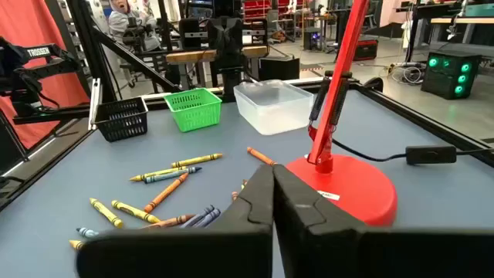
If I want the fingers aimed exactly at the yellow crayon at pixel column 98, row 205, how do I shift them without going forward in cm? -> 20.6cm to the left and 14.2cm down to line up with the yellow crayon at pixel column 98, row 205.
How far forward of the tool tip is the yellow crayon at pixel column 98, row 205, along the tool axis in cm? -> Estimated 18.2cm.
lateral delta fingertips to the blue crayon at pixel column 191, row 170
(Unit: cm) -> About 9.8cm to the left, I think.
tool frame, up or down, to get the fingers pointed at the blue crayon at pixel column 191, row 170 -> In the gripper frame, the vertical direction toward the blue crayon at pixel column 191, row 170 is down.
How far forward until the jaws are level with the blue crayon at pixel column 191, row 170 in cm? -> About 26.0cm, forward only.
